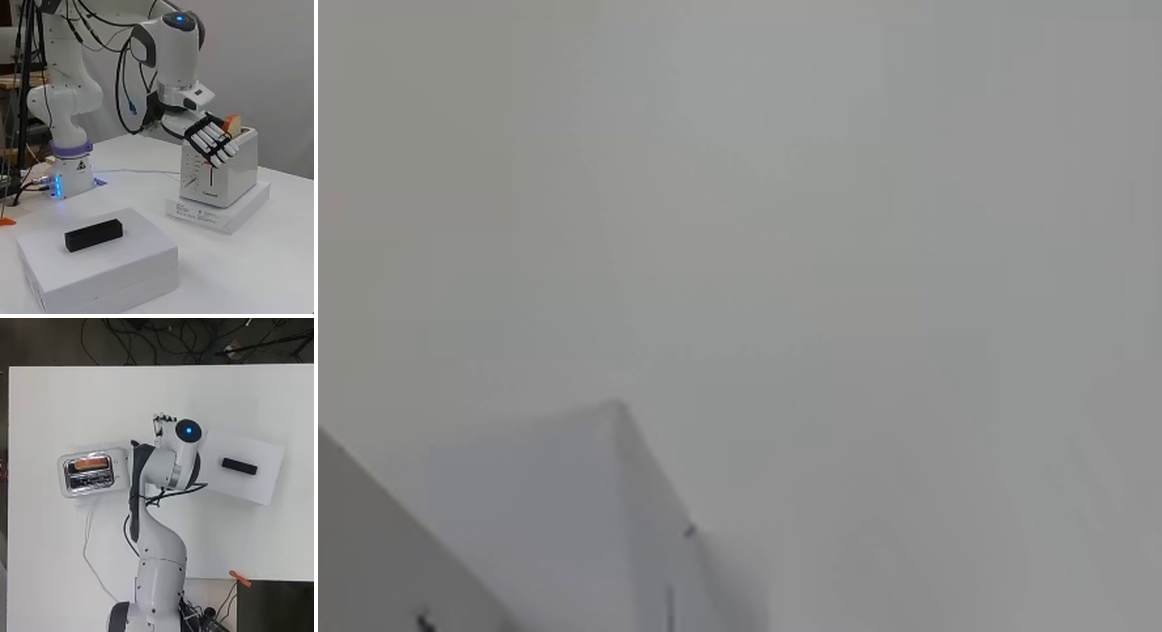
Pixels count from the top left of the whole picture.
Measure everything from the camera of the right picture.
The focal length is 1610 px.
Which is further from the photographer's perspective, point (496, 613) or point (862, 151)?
point (862, 151)

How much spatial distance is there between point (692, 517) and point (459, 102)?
0.521ft

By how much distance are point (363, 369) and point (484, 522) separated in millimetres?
126

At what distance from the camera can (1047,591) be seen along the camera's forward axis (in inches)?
13.21

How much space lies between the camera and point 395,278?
429mm

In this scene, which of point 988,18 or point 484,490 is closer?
point 484,490

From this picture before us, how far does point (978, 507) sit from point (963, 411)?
0.080 ft

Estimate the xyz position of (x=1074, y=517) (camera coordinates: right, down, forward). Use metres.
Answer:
(0.071, 0.043, 0.343)

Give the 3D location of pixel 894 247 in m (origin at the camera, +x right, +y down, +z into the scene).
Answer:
(0.038, -0.017, 0.394)

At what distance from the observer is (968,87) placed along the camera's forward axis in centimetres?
41.6

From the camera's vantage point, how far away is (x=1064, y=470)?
35.0cm

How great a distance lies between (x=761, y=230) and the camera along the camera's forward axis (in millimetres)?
407

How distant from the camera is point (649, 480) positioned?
324mm

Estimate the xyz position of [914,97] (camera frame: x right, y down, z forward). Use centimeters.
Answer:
(4.5, -5.6, 41.9)

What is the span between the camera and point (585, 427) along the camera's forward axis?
12.17 inches

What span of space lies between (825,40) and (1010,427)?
0.13 meters

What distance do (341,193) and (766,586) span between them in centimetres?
18.0

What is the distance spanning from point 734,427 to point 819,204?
6.6 cm

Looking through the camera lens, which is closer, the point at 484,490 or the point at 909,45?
the point at 484,490

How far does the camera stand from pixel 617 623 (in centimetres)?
28.3

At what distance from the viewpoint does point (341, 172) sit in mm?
456
